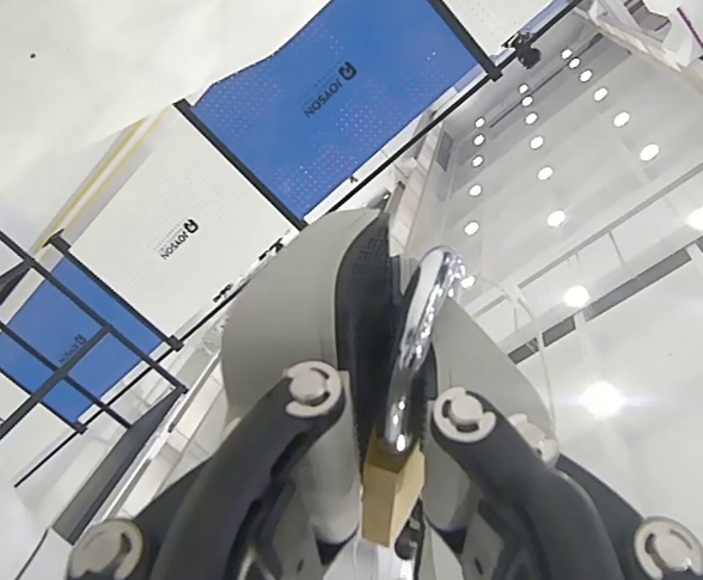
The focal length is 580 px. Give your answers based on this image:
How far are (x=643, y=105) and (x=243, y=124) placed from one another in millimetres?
10233

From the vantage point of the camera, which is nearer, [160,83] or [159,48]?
[159,48]

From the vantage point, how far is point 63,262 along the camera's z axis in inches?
175.20

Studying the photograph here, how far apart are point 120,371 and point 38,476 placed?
247.4 centimetres

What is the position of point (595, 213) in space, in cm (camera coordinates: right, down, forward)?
(456.8, -142.8, 1030.7)

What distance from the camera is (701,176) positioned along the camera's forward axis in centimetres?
952.2

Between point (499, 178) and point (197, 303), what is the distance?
9.341m

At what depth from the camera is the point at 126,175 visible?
3993 millimetres

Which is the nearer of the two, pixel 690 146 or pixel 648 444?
pixel 648 444

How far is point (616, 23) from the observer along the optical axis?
11017mm

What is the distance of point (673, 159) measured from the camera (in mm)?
9924

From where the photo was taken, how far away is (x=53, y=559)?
1.459 ft

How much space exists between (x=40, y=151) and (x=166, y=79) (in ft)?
0.348

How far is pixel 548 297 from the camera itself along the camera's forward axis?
10.231 meters

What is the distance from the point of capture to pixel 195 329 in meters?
4.697

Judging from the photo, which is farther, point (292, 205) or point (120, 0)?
point (292, 205)

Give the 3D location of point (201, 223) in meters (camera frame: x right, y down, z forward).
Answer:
(-1.035, -0.466, 4.041)
